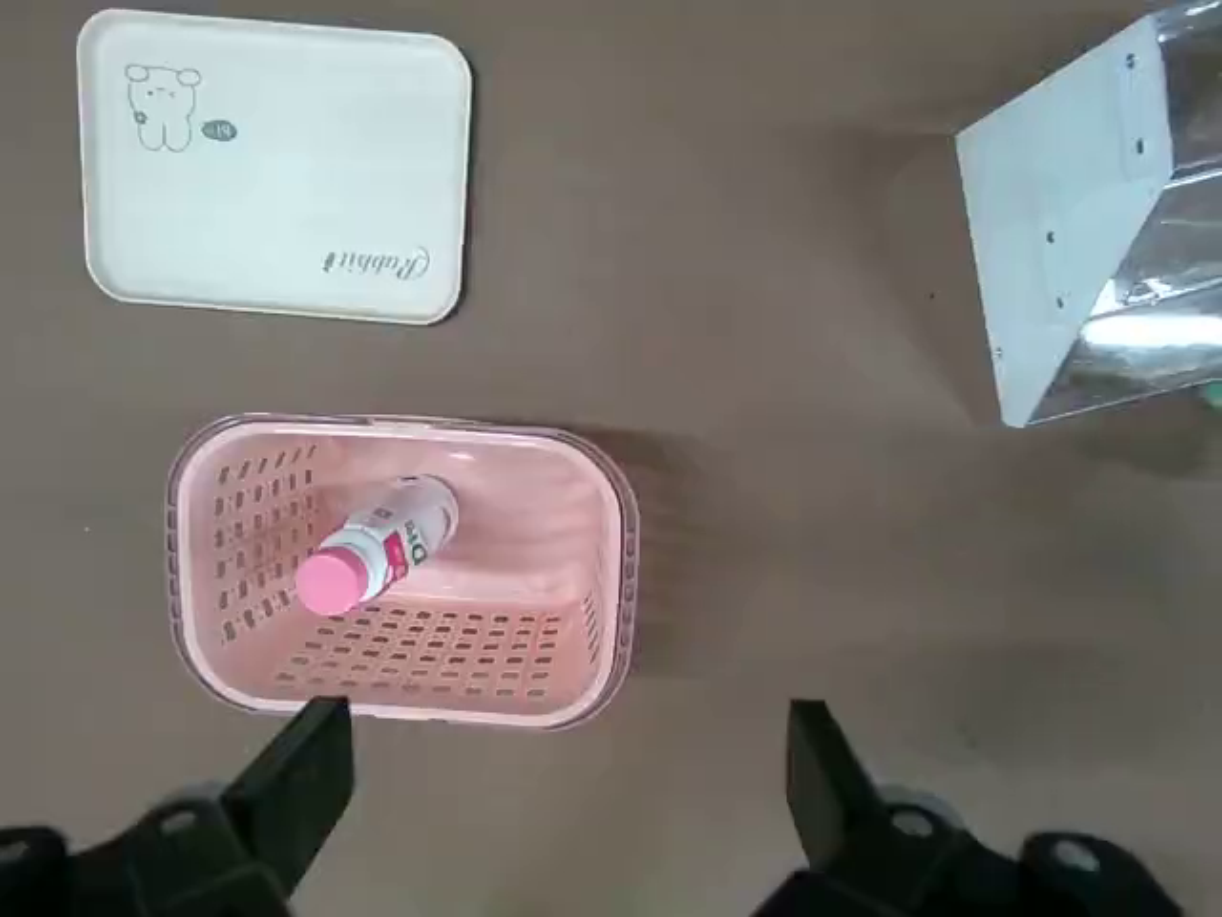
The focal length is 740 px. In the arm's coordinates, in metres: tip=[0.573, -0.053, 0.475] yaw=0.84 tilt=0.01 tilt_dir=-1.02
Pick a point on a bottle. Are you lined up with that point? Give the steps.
Bottle: at (377, 547)
Spot straight below the gripper: (611, 483)
Offset right in the image ≈ -0.148 m
Offset up in the image ≈ -0.041 m
Image right, in the arm's axes = (cos(yaw), sin(yaw)) = (cos(0.84), sin(0.84)) = (0.667, 0.745)
Image up, in the arm's axes = (-sin(yaw), cos(yaw)) = (-0.745, 0.667)
Move = offset right × image right + offset up × image up = -0.148 × (0.667, 0.745) + (-0.041) × (-0.745, 0.667) = (-0.068, -0.138) m
Goal = tip + move = (0.573, -0.053) + (-0.068, -0.138) = (0.505, -0.191) m
Length of the move = √((-0.068)² + (-0.138)²) = 0.154 m
Lined up (within 0.02 m)? 0.154 ≥ 0.02, so no
